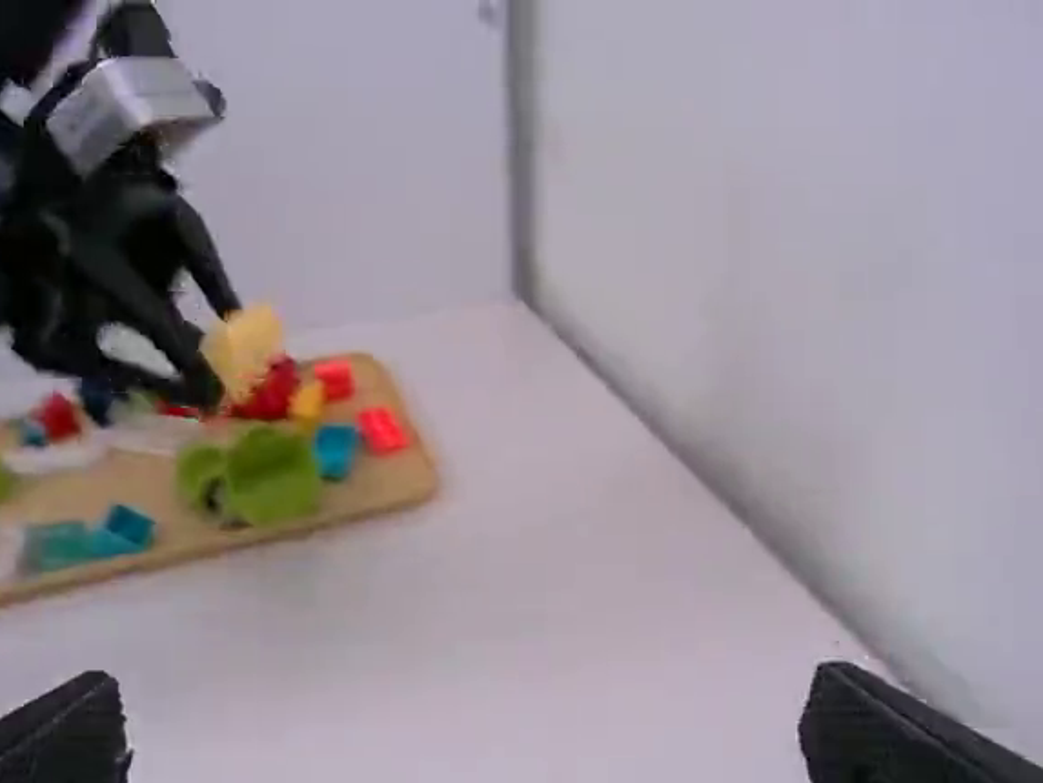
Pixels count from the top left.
The wooden tray seen at (397, 481) lies at a distance from the pale yellow block seen at (239, 346) of about 0.28 m.
The pale yellow block seen at (239, 346) has a width of 0.04 m.
The z-distance from the camera to the wooden tray is 0.56 m.
